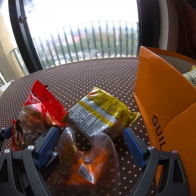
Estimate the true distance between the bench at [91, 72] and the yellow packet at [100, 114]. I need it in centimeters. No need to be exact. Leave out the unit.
20
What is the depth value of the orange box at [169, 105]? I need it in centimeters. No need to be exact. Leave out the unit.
8
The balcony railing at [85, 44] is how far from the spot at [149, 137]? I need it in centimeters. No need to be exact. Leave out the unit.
61
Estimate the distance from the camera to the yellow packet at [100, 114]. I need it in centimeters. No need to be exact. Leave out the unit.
12
